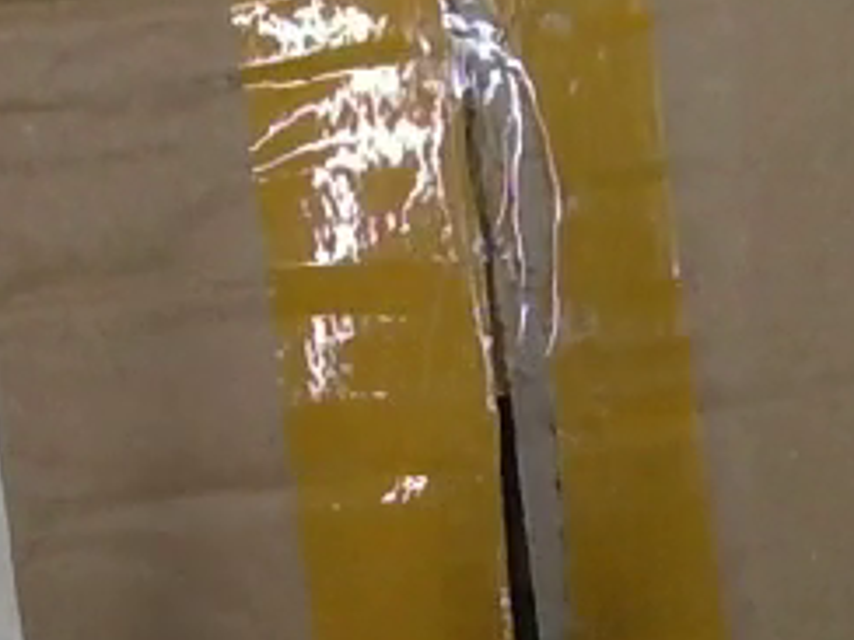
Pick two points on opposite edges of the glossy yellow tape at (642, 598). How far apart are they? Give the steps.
Actual size ≈ 1.7 cm
Edge pixels: (568, 606), (718, 590)
Apparent size = √((718 − 568)² + (606 − 590)²) = 151 px
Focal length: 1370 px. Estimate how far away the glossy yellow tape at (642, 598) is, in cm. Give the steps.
Depth = focal length × actual size ÷ apparent size = 1370 × 1.7 ÷ 151 = 15.4 cm
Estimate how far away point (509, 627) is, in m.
0.153
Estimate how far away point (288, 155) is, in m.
0.147
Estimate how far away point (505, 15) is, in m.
0.145
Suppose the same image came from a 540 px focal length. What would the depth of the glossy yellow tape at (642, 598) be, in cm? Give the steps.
Depth = focal length × actual size ÷ apparent size = 540 × 1.7 ÷ 151 = 6.1 cm
